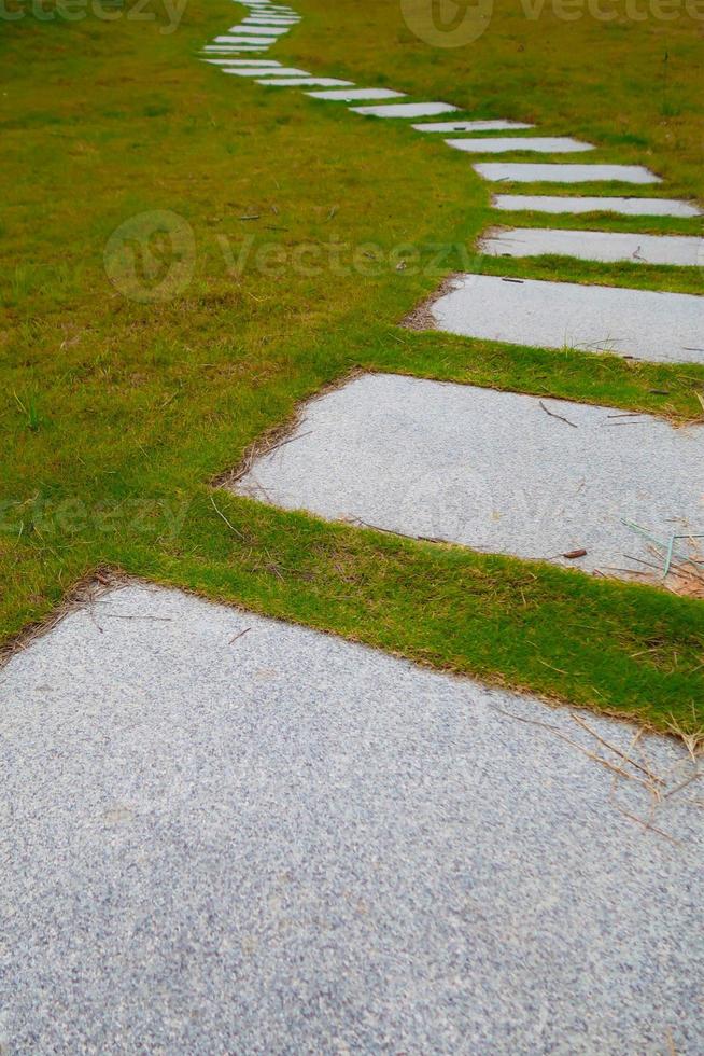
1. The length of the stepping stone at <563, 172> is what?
2.6 ft
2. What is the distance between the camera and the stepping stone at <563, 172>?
12.6 ft
